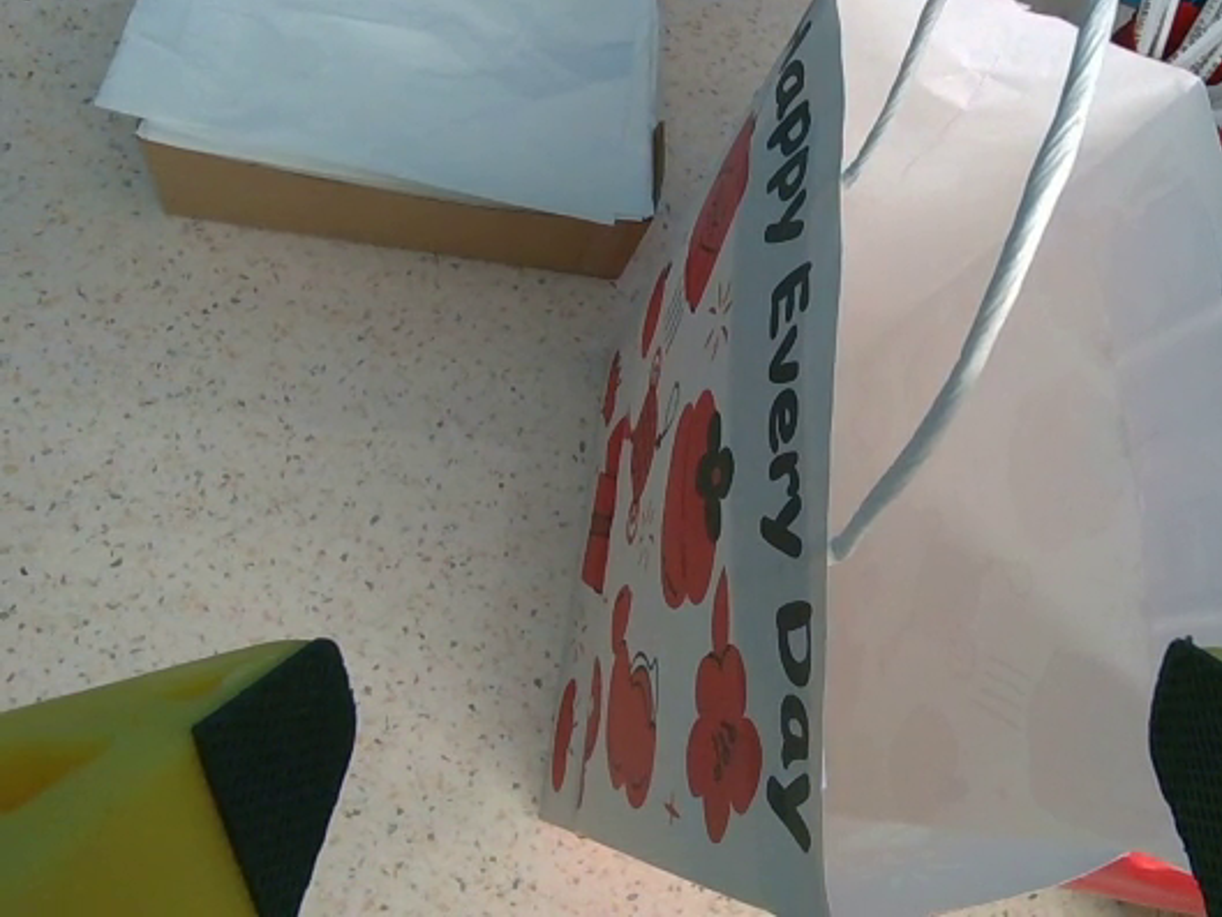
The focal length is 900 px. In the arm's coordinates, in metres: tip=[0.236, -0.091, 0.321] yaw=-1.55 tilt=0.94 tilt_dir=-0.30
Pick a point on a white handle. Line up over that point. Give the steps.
White handle: pixel (1070, 121)
Where the gripper would land: (447, 726)
Error right in the image ≈ 0.056 m
Error up in the image ≈ 0.089 m
Image right, in the arm's axes = (cos(yaw), sin(yaw)) = (cos(-1.55), sin(-1.55)) = (0.021, -1.000)
Image up, in the arm's axes = (-sin(yaw), cos(yaw)) = (1.000, 0.021)
Move = error right × image right + error up × image up = 0.056 × (0.021, -1.000) + 0.089 × (1.000, 0.021) = (0.090, -0.054) m
New position = tip + move = (0.236, -0.091) + (0.090, -0.054) = (0.326, -0.145) m
Length of the move = √(0.090² + (-0.054)²) = 0.105 m
Lined up before the move (within 0.02 m)? 0.105 ≥ 0.02, so no
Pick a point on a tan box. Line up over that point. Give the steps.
Tan box: pixel (213, 188)
Where the gripper would land: (447, 726)
Error right in the image ≈ -0.124 m
Error up in the image ≈ 0.204 m
Image right, in the arm's axes = (cos(yaw), sin(yaw)) = (cos(-1.55), sin(-1.55)) = (0.021, -1.000)
Image up, in the arm's axes = (-sin(yaw), cos(yaw)) = (1.000, 0.021)
Move = error right × image right + error up × image up = -0.124 × (0.021, -1.000) + 0.204 × (1.000, 0.021) = (0.201, 0.128) m
New position = tip + move = (0.236, -0.091) + (0.201, 0.128) = (0.437, 0.037) m
Length of the move = √(0.201² + 0.128²) = 0.238 m
Lined up before the move (within 0.02 m)? 0.238 ≥ 0.02, so no
